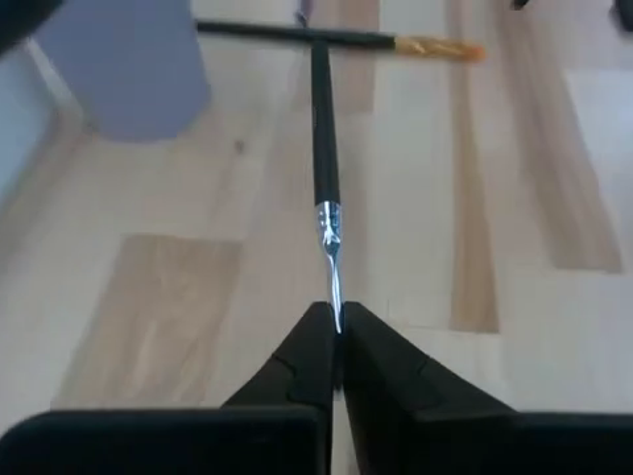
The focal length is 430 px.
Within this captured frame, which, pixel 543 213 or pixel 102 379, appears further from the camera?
pixel 543 213

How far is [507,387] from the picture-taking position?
0.125m

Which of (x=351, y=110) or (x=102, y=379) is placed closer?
(x=102, y=379)

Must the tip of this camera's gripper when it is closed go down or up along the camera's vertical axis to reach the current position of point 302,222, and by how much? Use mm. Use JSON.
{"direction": "up", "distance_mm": 26}

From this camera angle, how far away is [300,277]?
14.8cm

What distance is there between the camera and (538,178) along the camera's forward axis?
0.169m

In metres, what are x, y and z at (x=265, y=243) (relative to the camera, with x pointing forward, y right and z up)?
(0.156, -0.019, -0.002)

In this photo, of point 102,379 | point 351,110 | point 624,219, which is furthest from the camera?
point 351,110

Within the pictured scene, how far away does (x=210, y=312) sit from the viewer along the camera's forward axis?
142 mm

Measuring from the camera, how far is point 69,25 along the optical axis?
14.0 centimetres

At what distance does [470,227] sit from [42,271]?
157mm

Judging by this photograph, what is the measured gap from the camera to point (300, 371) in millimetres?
68

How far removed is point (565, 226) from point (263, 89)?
143mm

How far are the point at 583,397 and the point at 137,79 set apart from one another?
18.6 cm

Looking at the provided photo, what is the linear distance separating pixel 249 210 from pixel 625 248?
5.31 inches

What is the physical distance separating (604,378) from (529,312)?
27 millimetres

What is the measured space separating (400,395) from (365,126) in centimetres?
14.5

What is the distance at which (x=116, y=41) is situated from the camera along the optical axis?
0.151 m

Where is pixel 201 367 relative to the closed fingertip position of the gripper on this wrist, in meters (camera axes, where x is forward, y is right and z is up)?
(0.022, -0.043, -0.020)

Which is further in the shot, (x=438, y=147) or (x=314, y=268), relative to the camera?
(x=438, y=147)

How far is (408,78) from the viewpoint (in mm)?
206

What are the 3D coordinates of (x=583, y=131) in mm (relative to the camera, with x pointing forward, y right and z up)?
(182, 113, 45)

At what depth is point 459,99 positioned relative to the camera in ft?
0.646

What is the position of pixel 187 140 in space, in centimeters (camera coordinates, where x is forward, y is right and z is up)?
(18.8, -5.7, 4.3)

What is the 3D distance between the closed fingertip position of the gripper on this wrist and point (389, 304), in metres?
0.036

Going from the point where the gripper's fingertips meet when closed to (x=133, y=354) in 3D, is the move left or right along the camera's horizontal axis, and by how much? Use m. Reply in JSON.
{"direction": "left", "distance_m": 0.066}

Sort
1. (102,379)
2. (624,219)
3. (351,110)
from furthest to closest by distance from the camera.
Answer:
1. (351,110)
2. (624,219)
3. (102,379)
